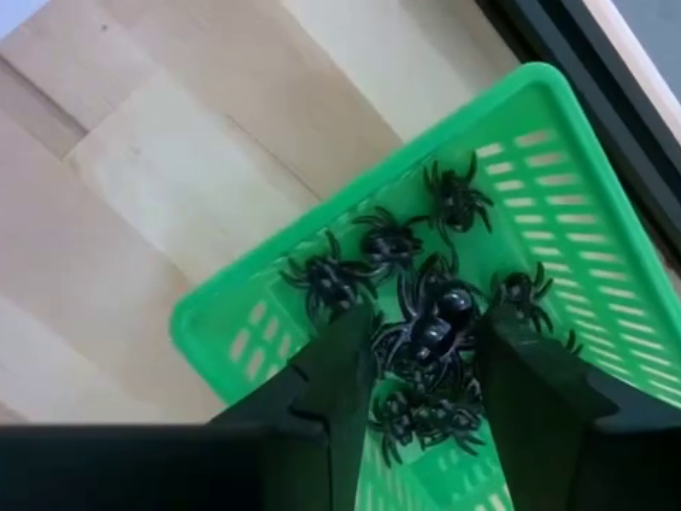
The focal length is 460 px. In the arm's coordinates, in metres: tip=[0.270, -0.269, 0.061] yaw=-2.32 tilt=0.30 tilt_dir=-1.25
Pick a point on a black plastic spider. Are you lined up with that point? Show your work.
Black plastic spider: pixel (432, 330)
Where the gripper would land: (392, 291)
Error right in the picture ≈ 0.014 m
Error up in the picture ≈ -0.014 m
Picture right, in the arm's axes = (cos(yaw), sin(yaw)) = (cos(-2.32), sin(-2.32)) = (-0.681, -0.732)
Picture up, in the arm's axes = (-sin(yaw), cos(yaw)) = (0.732, -0.681)
Move = error right × picture right + error up × picture up = 0.014 × (-0.681, -0.732) + (-0.014) × (0.732, -0.681) = (-0.020, -0.001) m
New position = tip + move = (0.270, -0.269) + (-0.020, -0.001) = (0.250, -0.270) m
Distance to move = √((-0.020)² + (-0.001)²) = 0.02002 m
Lined up (within 0.02 m)? 0.02002 ≥ 0.02, so no
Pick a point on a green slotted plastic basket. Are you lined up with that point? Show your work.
Green slotted plastic basket: pixel (583, 213)
Where the gripper would land: (392, 291)
Error right in the picture ≈ 0.050 m
Error up in the picture ≈ 0.029 m
Picture right, in the arm's axes = (cos(yaw), sin(yaw)) = (cos(-2.32), sin(-2.32)) = (-0.681, -0.732)
Picture up, in the arm's axes = (-sin(yaw), cos(yaw)) = (0.732, -0.681)
Move = error right × picture right + error up × picture up = 0.050 × (-0.681, -0.732) + 0.029 × (0.732, -0.681) = (-0.013, -0.056) m
New position = tip + move = (0.270, -0.269) + (-0.013, -0.056) = (0.257, -0.325) m
Distance to move = √((-0.013)² + (-0.056)²) = 0.057 m
Lined up (within 0.02 m)? 0.057 ≥ 0.02, so no
